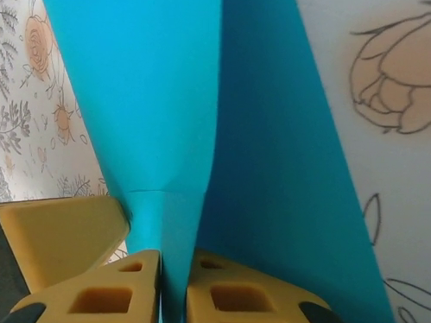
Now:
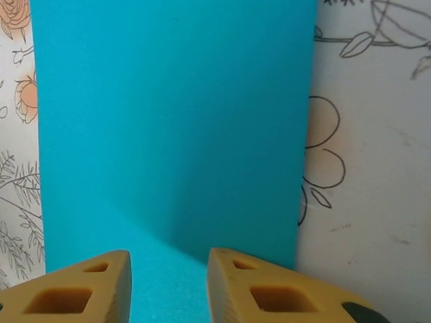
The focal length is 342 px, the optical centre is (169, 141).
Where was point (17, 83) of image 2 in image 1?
[54, 114]
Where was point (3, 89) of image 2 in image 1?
[48, 124]
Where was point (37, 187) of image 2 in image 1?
hidden
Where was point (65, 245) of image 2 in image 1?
hidden
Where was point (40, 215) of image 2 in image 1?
hidden
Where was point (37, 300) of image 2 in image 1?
on the gripper
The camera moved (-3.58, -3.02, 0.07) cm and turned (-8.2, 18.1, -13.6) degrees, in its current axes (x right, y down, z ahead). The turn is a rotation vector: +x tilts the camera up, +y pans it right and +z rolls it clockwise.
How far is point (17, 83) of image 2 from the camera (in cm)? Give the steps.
In image 1: (54, 114)
Lens distortion: small
Without the rotation = (54, 114) rotated by (8.2, -18.1, 13.6) degrees = (-72, 7)
Disparity in x = -72 - 17 = -89 px
Pixels from centre = -72 - 169 = -241 px
Depth = (focal length * move right - pixels from centre * move ahead) / disparity = (342 * (-3.58) - (-241) * 0.07) / (-89) = (-1224.36 - (-16.87)) / (-89) = -1207.49 / (-89) = 13.6 cm
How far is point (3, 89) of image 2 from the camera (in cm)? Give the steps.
In image 1: (48, 124)
Lens distortion: small
Without the rotation = (48, 124) rotated by (8.2, -18.1, 13.6) degrees = (-83, 17)
Disparity in x = -83 - 3 = -86 px
Pixels from centre = -83 - 169 = -252 px
Depth = (focal length * move right - pixels from centre * move ahead) / disparity = (342 * (-3.58) - (-252) * 0.07) / (-86) = (-1224.36 - (-17.64)) / (-86) = -1206.72 / (-86) = 14.0 cm
